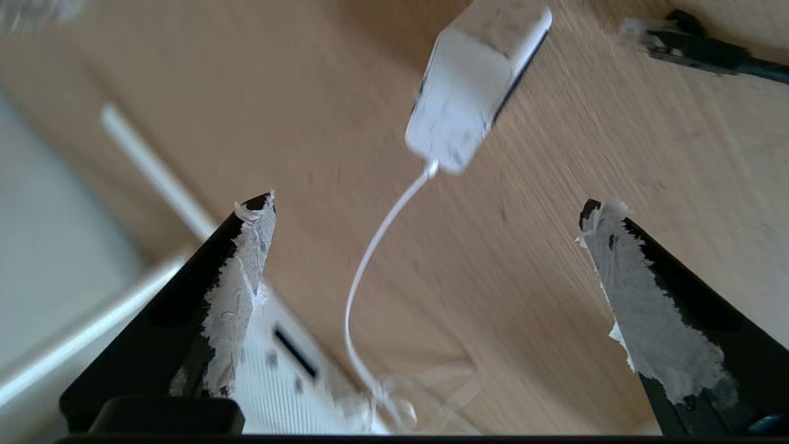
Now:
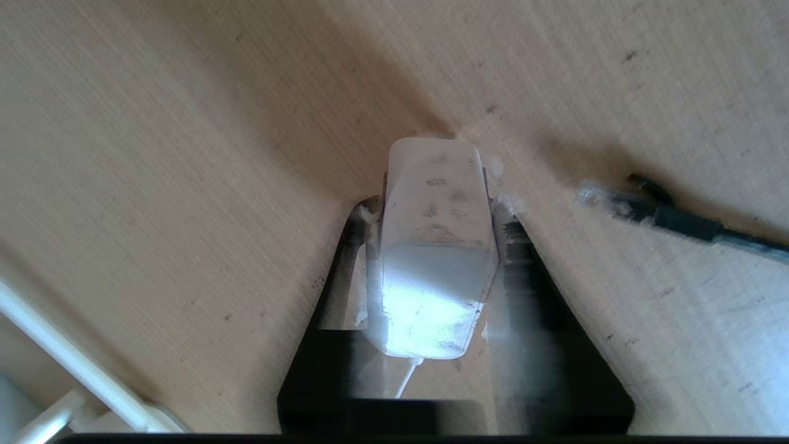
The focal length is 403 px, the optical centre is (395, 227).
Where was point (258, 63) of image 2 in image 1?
out of view
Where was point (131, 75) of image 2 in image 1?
out of view
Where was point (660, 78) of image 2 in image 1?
out of view
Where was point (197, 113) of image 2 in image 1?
out of view
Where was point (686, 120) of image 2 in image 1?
out of view
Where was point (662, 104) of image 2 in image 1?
out of view
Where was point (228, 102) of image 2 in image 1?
out of view
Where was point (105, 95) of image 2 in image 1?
out of view
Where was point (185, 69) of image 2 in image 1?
out of view
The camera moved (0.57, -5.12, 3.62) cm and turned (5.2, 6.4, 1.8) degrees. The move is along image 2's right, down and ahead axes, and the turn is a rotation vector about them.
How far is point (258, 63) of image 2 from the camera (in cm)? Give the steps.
Match in image 1: out of view, so can't triangulate
Depth by eye: about 14.9 cm
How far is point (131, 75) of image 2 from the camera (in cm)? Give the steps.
Match in image 1: out of view, so can't triangulate
Depth by eye: about 16.1 cm
